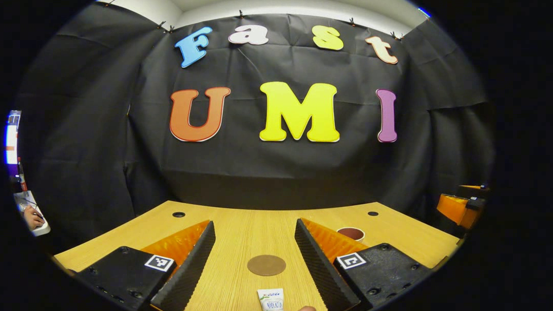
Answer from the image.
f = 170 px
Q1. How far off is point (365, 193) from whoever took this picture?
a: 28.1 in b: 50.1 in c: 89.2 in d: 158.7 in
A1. a

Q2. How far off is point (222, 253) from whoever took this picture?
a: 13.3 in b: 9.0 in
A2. a

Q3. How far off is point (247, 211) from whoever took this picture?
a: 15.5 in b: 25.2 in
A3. b

